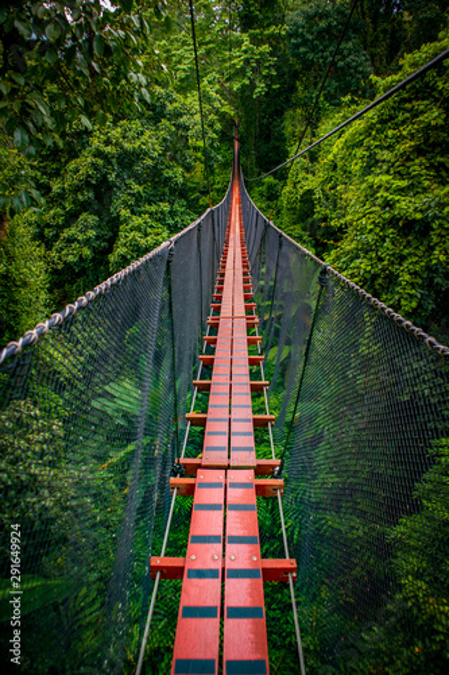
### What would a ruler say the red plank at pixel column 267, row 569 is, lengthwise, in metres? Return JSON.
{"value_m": 0.60}

